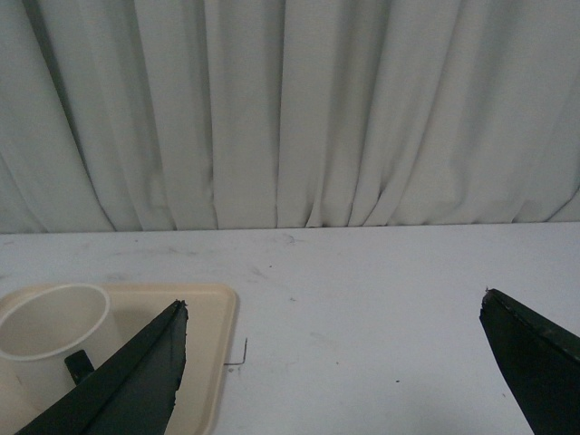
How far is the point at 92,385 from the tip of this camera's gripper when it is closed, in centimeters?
5.6

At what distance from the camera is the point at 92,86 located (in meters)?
0.475

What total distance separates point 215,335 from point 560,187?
60.0 centimetres

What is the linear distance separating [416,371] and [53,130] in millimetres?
565

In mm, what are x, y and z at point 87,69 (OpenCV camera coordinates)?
(-263, -198, 463)

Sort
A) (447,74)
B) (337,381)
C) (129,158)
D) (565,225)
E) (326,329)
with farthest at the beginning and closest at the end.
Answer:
(565,225) > (129,158) > (447,74) > (326,329) > (337,381)

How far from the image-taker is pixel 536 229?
2.070 ft

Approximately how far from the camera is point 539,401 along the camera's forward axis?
0.080m

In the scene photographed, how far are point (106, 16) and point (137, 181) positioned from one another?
0.739ft

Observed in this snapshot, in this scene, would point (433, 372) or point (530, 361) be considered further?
point (433, 372)

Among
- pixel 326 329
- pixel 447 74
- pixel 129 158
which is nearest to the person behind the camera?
pixel 326 329

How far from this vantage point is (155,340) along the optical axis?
8.1 centimetres

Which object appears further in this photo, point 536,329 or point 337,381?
point 337,381

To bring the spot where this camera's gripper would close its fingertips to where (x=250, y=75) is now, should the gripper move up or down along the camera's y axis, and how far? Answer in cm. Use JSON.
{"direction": "up", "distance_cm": 21.2}

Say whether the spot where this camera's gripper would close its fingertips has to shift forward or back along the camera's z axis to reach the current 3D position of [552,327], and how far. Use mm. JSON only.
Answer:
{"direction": "back", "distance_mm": 21}

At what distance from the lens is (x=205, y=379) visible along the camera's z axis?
376 mm

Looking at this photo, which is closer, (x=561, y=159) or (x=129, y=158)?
(x=129, y=158)

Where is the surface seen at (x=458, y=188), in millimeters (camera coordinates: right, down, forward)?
(276, -56, 591)

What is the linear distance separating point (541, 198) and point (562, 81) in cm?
20.6

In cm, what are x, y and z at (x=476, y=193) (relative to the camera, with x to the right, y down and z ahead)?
(30.8, -4.7, 59.6)

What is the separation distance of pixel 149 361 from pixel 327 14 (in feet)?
1.461

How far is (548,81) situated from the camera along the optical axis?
1.590 ft

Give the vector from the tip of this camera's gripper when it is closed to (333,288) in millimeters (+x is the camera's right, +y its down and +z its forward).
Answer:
(53, 71, 404)

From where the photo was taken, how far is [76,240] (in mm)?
608

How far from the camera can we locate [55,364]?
11.85 inches

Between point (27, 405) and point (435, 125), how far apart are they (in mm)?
591

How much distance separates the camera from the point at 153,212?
60.4cm
